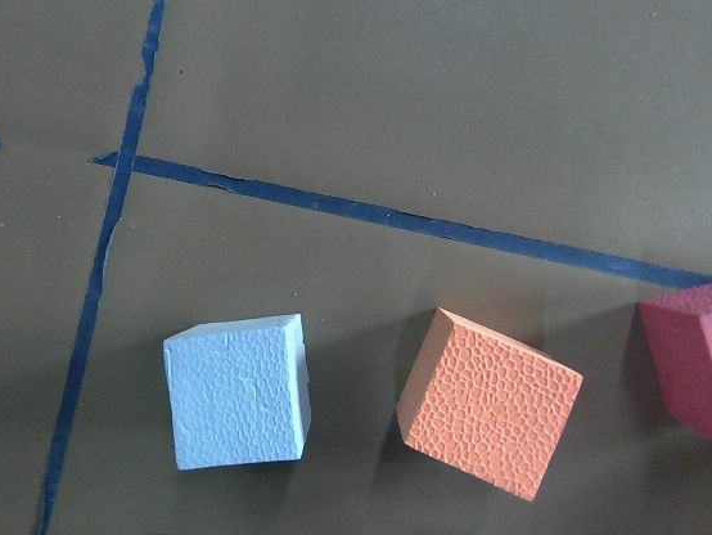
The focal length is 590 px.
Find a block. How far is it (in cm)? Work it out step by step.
Position in the image: (485, 405)
Edges: (458, 468), (512, 340)
Span in pixels = sqrt((512 - 458)^2 + (468 - 340)^2) = 139 px
Actual span: about 6.1 cm
Depth = focal length * actual span / span in pixels = 590 * 6.1 / 139 = 25.9 cm
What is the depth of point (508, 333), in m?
0.319
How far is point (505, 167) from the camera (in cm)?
32.3
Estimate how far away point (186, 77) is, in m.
0.342
